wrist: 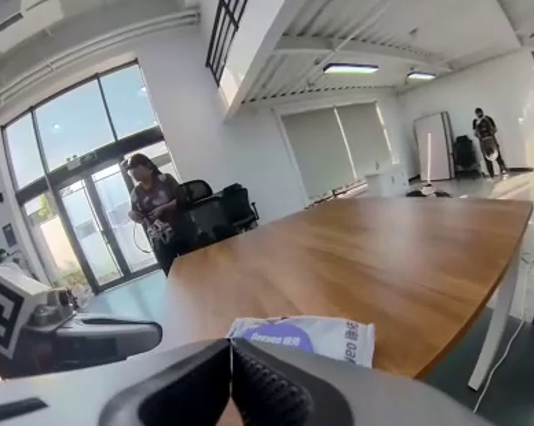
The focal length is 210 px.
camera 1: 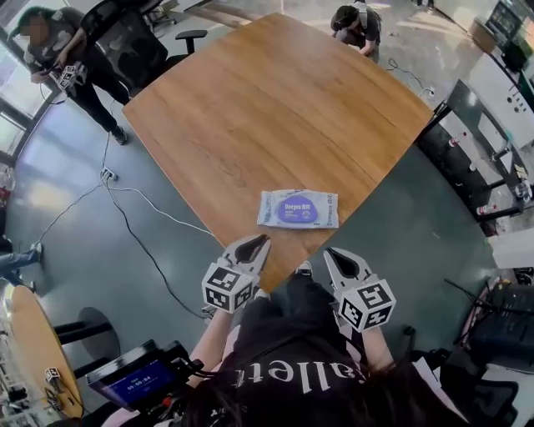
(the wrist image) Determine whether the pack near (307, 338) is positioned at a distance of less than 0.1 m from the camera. nope
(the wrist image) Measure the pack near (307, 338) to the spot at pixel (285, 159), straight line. about 4.31 m
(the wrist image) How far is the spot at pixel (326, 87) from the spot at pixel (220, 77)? about 2.36 m
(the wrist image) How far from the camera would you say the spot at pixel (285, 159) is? about 4.35 m
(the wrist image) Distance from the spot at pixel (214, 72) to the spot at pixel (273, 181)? about 2.45 m
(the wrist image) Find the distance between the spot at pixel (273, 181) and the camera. about 4.24 m
